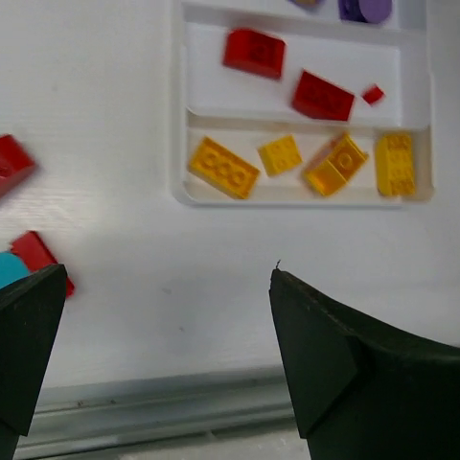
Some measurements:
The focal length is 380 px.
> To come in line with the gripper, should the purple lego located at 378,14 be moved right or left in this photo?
left
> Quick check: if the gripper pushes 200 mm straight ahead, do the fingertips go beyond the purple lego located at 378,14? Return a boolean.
False
